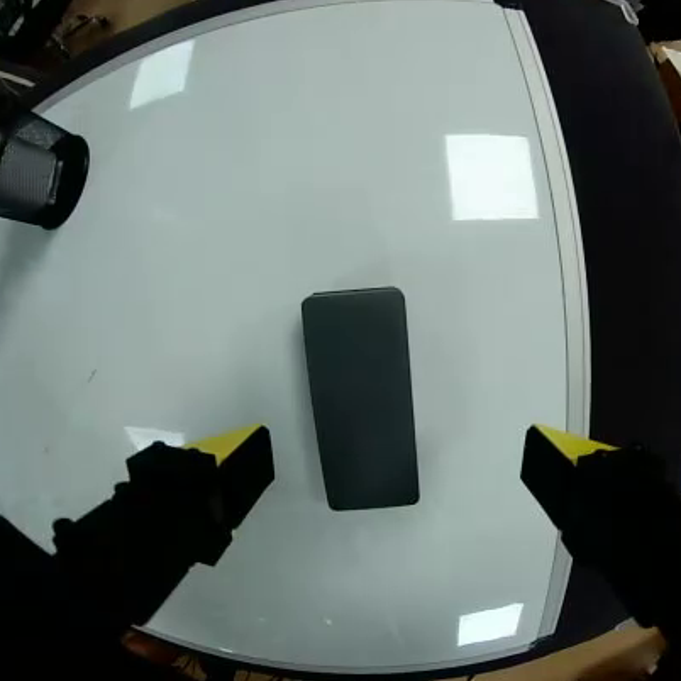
Input: Please report the distance between the lens and the eraser located at (361, 398).
Output: 15.9 cm
Input: What gripper opening do I need for the eraser located at (361, 398)?
Output: 4.6 cm
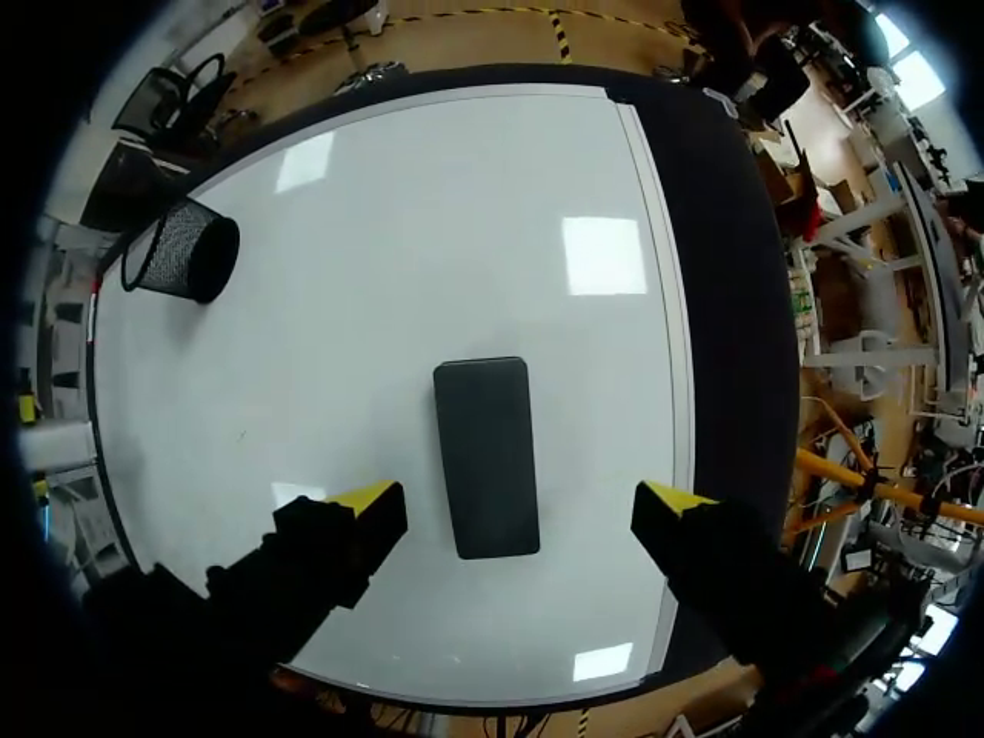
Input: Please report the distance between the lens and the eraser located at (488, 455).
Output: 15.8 cm
